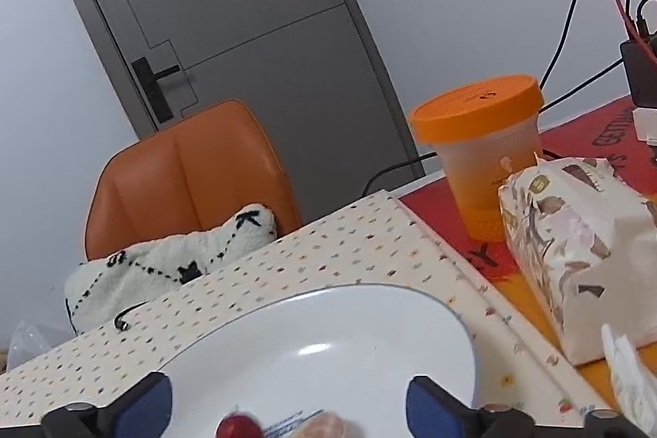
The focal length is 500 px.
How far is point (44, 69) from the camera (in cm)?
143.1
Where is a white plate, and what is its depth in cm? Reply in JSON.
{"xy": [344, 350], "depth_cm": 27.4}
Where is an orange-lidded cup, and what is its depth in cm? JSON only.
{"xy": [482, 130], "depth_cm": 29.0}
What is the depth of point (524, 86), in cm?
28.7
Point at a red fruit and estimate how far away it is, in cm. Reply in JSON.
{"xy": [240, 434], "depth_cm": 23.7}
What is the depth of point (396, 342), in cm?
24.9
